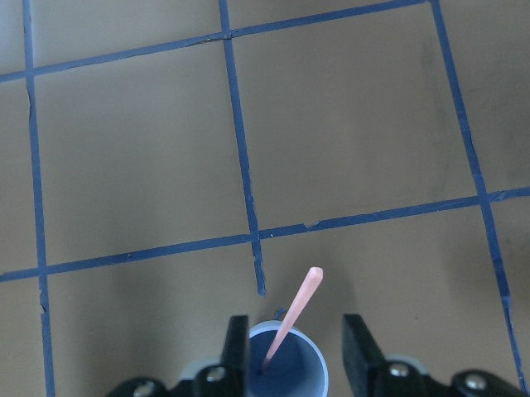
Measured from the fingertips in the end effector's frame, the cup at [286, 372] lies 0.7 cm to the right, 13.8 cm down and 20.6 cm forward.
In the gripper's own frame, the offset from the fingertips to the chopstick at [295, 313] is 0.6 cm to the right, 2.7 cm down and 8.7 cm forward.
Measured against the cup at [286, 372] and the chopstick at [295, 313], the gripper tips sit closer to the chopstick.
